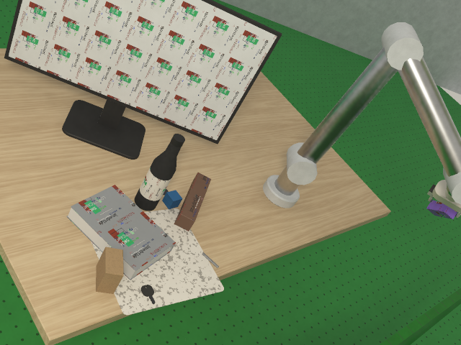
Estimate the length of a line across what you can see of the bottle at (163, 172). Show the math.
Actual span ≈ 6.0 cm
Opposite edges: (150, 166), (172, 177)
Span in pixels = √((172 − 150)² + (177 − 166)²) = 25 px
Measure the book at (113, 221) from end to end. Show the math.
Actual span ≈ 22.0 cm
Opposite edges: (89, 197), (154, 262)
Span in pixels = √((154 − 89)² + (262 − 197)²) = 92 px
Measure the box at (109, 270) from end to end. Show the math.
Actual span ≈ 9.6 cm
Opposite edges: (109, 247), (109, 292)
Span in pixels = 292 − 247 = 45 px
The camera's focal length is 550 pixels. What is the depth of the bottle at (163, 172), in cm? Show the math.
Distance = focal length × actual span / span in pixels = 550 × 6.0 / 25 = 132.0 cm
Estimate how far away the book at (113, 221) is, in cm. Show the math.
Distance = focal length × actual span / span in pixels = 550 × 22.0 / 92 = 131.5 cm
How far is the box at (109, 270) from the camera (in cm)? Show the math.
Distance = focal length × actual span / span in pixels = 550 × 9.6 / 45 = 117.3 cm
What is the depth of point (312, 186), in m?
1.841
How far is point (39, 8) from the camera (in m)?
1.334
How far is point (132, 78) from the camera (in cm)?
145.1
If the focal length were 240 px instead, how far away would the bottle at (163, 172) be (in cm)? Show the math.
Distance = focal length × actual span / span in pixels = 240 × 6.0 / 25 = 57.6 cm
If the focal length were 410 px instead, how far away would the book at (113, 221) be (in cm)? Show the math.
Distance = focal length × actual span / span in pixels = 410 × 22.0 / 92 = 98.0 cm
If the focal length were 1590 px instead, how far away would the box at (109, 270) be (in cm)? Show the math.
Distance = focal length × actual span / span in pixels = 1590 × 9.6 / 45 = 339.2 cm
